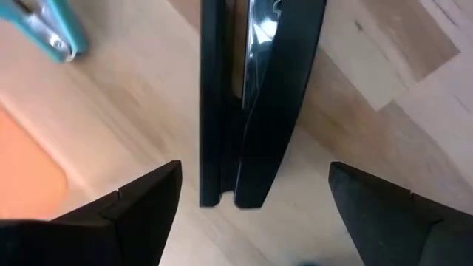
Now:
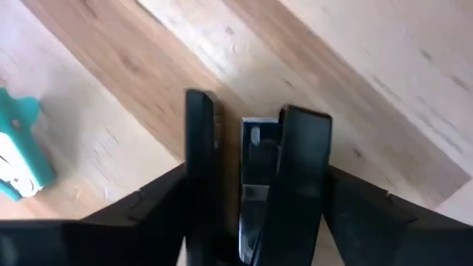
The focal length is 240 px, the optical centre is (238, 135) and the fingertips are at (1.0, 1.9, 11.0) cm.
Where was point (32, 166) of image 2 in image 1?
[69, 30]
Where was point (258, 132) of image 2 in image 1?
out of view
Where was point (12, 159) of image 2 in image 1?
[53, 23]
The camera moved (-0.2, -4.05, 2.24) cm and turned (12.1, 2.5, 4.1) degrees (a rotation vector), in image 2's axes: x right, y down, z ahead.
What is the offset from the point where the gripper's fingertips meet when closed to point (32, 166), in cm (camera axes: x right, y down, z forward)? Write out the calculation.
Same point in image 1: (69, 30)
Lens distortion: small
Corrected for the turn = (69, 30) rotated by (-12.1, -2.5, -4.1) degrees = (59, 96)
Shift in y = 96 − 166 = -70 px
Pixels from centre = 96 − 135 = -39 px
Depth = (focal length × move down − pixels from centre × move ahead) ÷ shift = (240 × (-4.05) − (-39) × 2.24) ÷ (-70) = (-972 − (-87.36)) ÷ (-70) = -884.64 ÷ (-70) = 12.6 cm
Right of the camera ≈ -11.0 cm
Down from the camera ≈ 1.7 cm
From the fingertips = (right, down, depth) − fingertips = (-11.0, 1.7, 12.6) − (1.0, 1.9, 11.0) = (-12.0, -0.2, 1.6) cm
Is that point where the fingertips would close? no
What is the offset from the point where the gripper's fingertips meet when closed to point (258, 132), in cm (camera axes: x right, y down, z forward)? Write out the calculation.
Same point in image 1: out of view, so can't triangulate
Estimated depth ≈ 9.1 cm
Right of the camera = (x − centre x) × depth ÷ focal length = (258 − 238) × 9.1 ÷ 240 = 0.8 cm
Down from the camera = (y − centre y) × depth ÷ focal length = (132 − 135) × 9.1 ÷ 240 = -0.1 cm
From the fingertips = (right, down, depth) − fingertips = (0.8, -0.1, 9.1) − (1.0, 1.9, 11.0) = (-0.2, -2.0, -1.9) cm
Is that point where the fingertips would close? no
